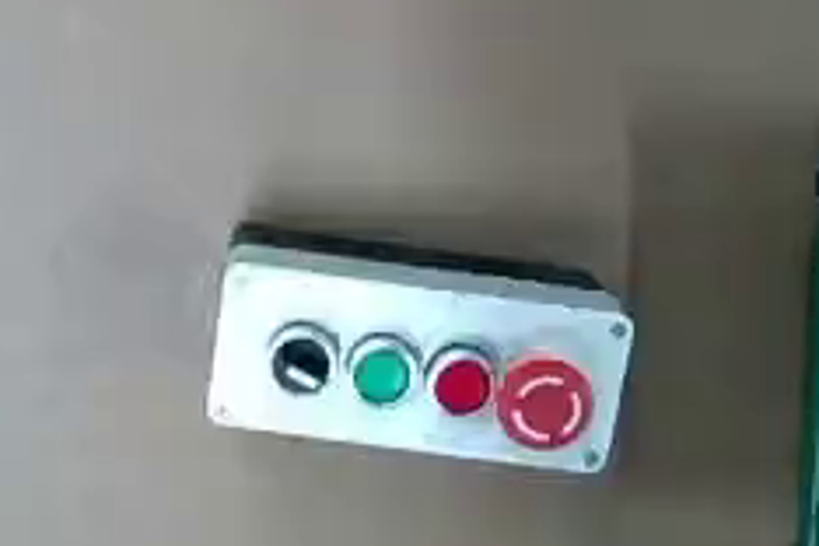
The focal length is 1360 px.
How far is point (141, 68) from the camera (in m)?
0.61
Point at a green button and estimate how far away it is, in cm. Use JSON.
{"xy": [383, 369], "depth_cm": 55.4}
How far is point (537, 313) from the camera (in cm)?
55.8
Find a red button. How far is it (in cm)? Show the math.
Location: (547, 404)
Edge pixels: (498, 404), (593, 404)
Size in the image = 593 − 498 = 95 px
Actual size ≈ 3.8 cm
Distance from the camera = focal length × actual size ÷ size in the image = 1360 × 3.8 ÷ 95 = 54.4 cm
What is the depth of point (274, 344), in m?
0.55
